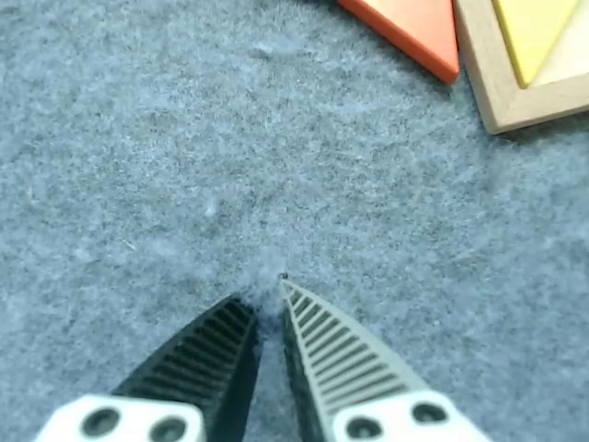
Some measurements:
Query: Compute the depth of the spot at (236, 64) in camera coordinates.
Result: 0.140 meters.
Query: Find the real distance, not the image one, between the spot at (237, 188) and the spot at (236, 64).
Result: 0.042 meters.
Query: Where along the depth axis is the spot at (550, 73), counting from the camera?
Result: 0.124 meters.
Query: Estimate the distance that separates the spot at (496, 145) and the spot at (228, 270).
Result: 0.093 meters.
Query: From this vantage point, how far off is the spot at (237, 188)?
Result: 0.136 meters.
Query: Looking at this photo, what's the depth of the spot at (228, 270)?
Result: 0.134 meters.
